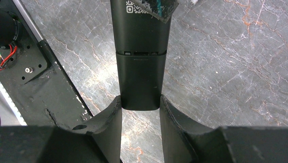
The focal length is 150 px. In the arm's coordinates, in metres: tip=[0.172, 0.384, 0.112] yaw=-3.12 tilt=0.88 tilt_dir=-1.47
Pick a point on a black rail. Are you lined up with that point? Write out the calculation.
Black rail: pixel (30, 78)
Spot straight below the gripper: (142, 98)
Error right in the image ≈ -0.214 m
Error up in the image ≈ 0.024 m
Image right, in the arm's axes = (cos(yaw), sin(yaw)) = (cos(-3.12), sin(-3.12)) = (-1.000, -0.022)
Image up, in the arm's axes = (-sin(yaw), cos(yaw)) = (0.022, -1.000)
Move = error right · image right + error up · image up = -0.214 · (-1.000, -0.022) + 0.024 · (0.022, -1.000) = (0.215, -0.019) m
New position = tip + move = (0.172, 0.384) + (0.215, -0.019) = (0.387, 0.365) m
Length of the move = √(0.215² + (-0.019)²) = 0.216 m
Lined up (within 0.02 m)? 0.216 ≥ 0.02, so no
